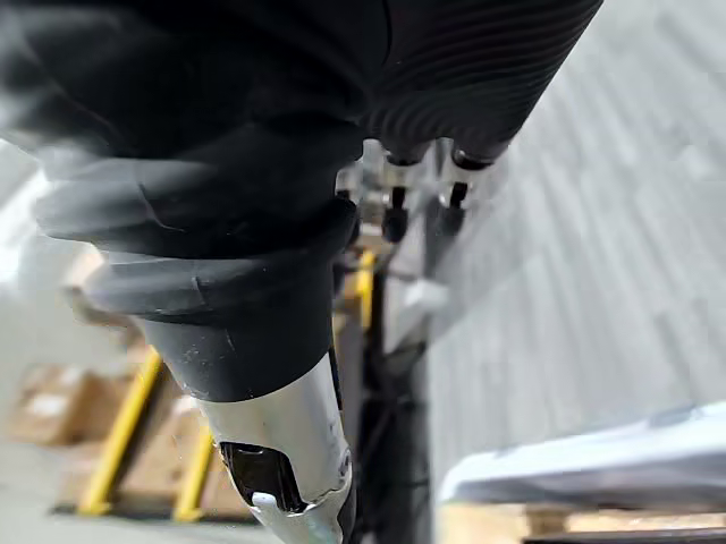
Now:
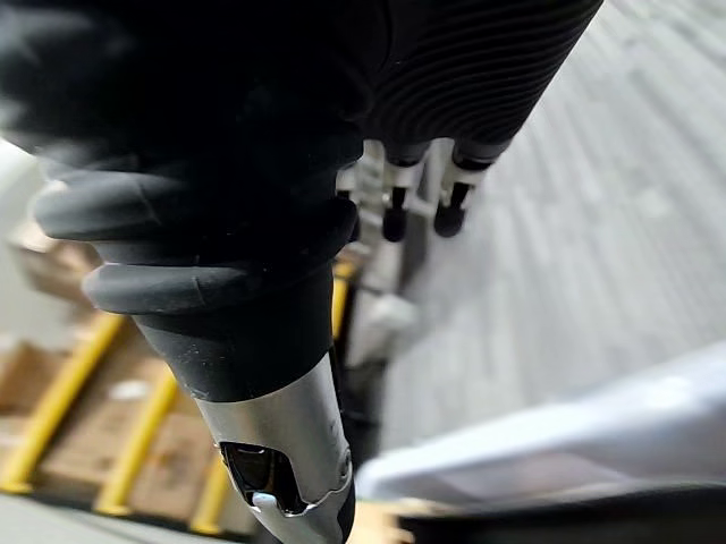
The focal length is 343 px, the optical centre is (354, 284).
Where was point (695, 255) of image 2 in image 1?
out of view
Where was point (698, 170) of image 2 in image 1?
out of view
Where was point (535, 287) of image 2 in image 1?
[576, 259]
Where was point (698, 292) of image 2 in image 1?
out of view
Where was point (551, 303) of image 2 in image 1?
[596, 274]
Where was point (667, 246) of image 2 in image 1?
[716, 207]
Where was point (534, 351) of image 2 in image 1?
[584, 325]
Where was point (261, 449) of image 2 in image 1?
on the gripper
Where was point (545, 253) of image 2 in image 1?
[582, 223]
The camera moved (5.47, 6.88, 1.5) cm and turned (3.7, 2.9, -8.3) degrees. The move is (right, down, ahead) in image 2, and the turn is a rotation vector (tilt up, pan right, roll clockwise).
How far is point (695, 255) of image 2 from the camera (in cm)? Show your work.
In image 1: out of view, so can't triangulate
Depth ≈ 60.3 cm
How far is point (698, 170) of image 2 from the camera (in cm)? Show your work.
In image 1: out of view, so can't triangulate
Depth ≈ 64.5 cm
